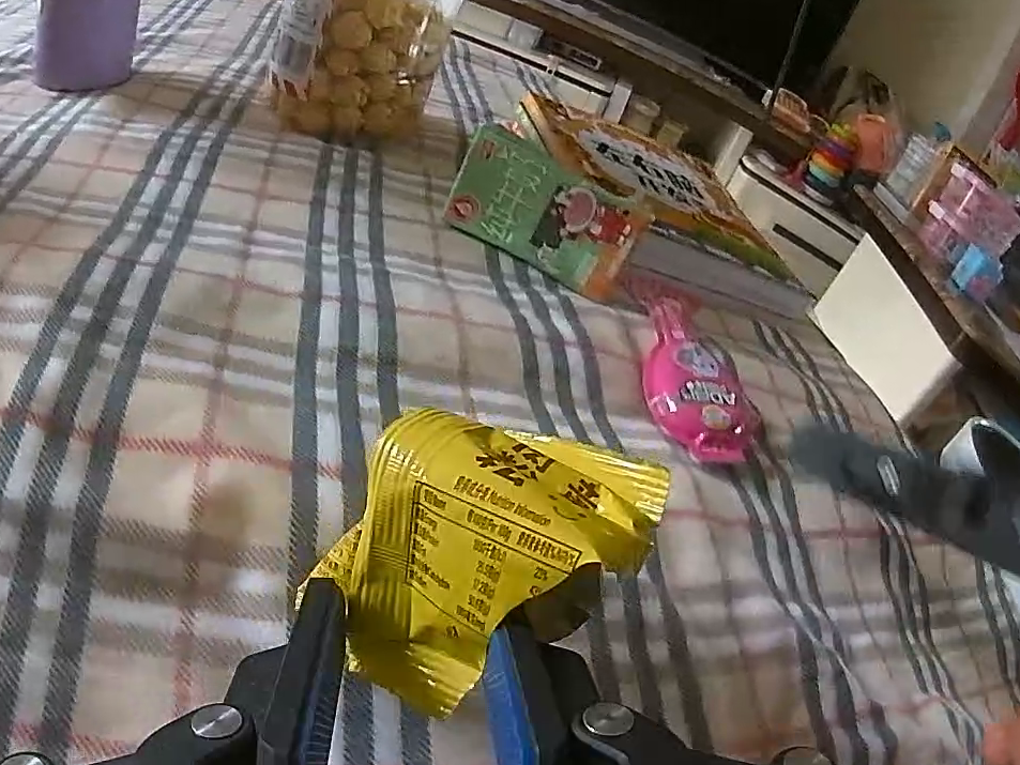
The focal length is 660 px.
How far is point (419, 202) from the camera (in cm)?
30.0
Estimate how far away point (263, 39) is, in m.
0.429
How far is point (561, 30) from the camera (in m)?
1.475
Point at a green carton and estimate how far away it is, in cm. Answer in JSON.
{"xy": [547, 211], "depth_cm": 27.4}
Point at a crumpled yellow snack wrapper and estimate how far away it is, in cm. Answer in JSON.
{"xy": [487, 541], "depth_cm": 10.7}
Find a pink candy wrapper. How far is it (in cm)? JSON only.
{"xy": [698, 386], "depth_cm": 22.7}
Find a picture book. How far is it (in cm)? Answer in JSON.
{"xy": [669, 194], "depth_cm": 36.0}
